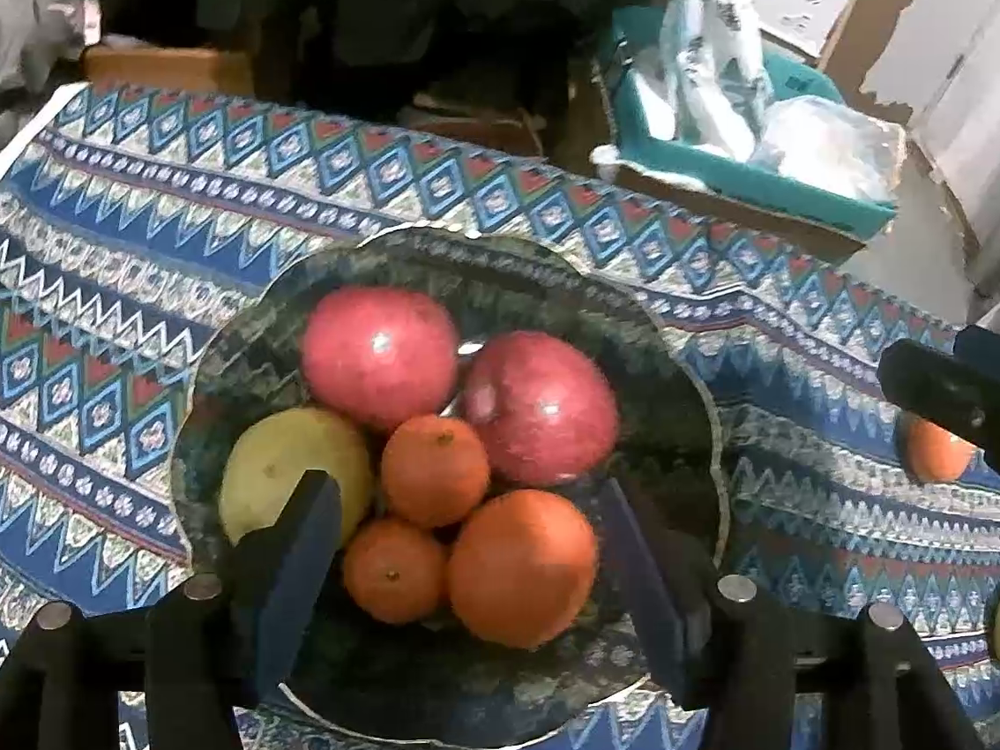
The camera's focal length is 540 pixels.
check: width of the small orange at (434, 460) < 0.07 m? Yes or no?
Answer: yes
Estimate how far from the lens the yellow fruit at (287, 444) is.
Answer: 0.200 m
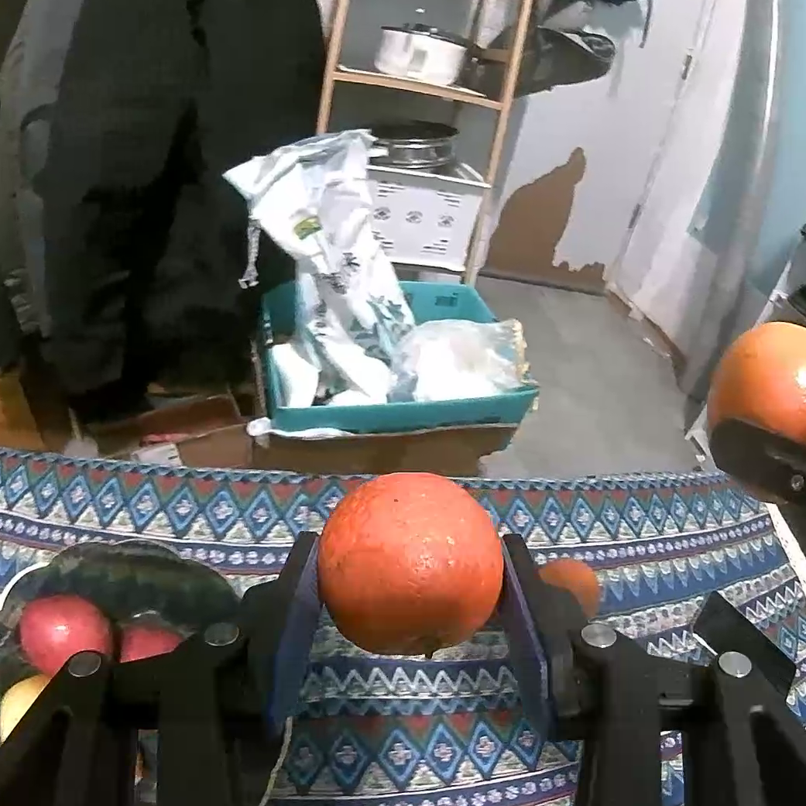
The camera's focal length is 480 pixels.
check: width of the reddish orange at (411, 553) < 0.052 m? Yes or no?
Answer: yes
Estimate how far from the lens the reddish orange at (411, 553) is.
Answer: 0.097 m
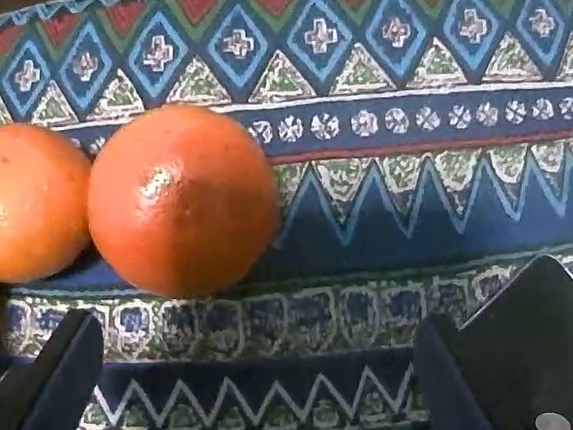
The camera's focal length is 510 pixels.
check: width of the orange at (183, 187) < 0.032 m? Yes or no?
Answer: no
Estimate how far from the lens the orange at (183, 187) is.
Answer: 0.157 m
